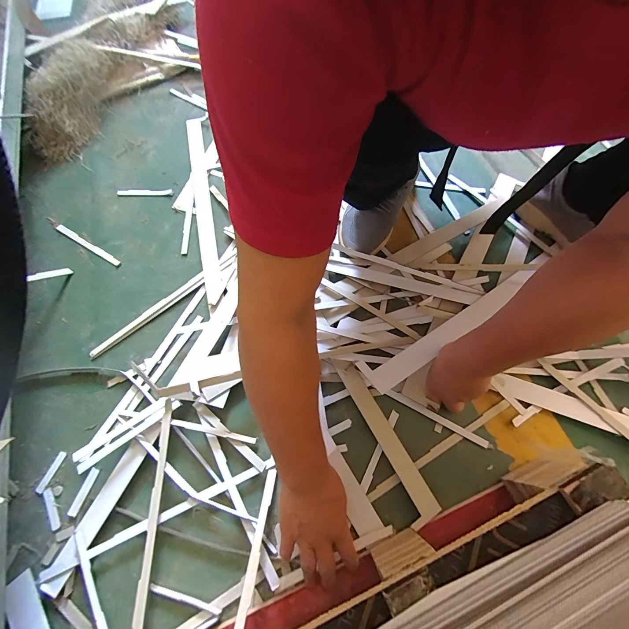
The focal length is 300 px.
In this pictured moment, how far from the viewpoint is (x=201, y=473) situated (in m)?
0.419

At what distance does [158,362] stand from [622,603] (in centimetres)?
54.7

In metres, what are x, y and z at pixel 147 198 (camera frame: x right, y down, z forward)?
(-0.342, -0.238, 0.621)

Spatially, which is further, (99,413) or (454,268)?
(454,268)

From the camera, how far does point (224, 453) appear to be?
0.430 metres

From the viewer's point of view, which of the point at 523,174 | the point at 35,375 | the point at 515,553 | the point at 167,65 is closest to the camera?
the point at 515,553

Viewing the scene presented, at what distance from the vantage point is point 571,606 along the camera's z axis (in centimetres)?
20.1

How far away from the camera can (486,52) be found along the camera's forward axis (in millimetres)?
166

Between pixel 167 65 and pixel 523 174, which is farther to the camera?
pixel 167 65

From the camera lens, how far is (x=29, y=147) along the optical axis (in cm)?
61.5

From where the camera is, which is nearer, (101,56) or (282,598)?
(282,598)

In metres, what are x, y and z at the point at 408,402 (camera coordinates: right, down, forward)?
(0.143, 0.134, 0.461)

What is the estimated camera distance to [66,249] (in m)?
0.575

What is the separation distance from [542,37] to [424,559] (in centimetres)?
41.6

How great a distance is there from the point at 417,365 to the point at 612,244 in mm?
242

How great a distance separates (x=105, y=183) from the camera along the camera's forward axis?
0.638m

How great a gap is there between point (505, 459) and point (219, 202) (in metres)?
0.651

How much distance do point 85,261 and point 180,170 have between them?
259 millimetres

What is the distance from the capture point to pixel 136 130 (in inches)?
26.84

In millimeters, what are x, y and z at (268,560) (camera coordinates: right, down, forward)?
(-57, 305, 375)

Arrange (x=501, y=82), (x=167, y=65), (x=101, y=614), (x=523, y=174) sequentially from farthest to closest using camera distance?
(x=167, y=65) → (x=523, y=174) → (x=101, y=614) → (x=501, y=82)

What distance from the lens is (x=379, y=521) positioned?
1.304 feet

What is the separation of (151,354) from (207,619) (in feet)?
1.171
